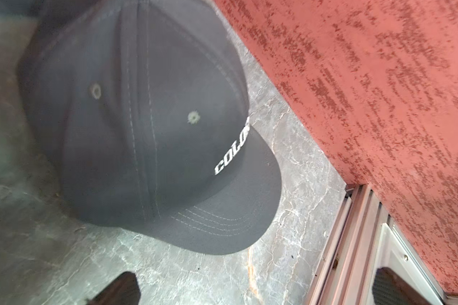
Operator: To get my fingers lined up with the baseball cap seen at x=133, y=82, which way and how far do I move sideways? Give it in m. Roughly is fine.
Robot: 0.07 left
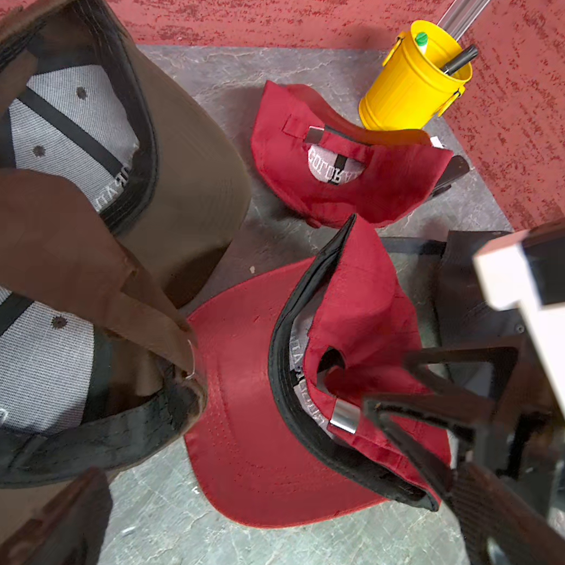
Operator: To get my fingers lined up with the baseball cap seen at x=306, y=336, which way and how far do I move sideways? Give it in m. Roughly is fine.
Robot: 0.02 right
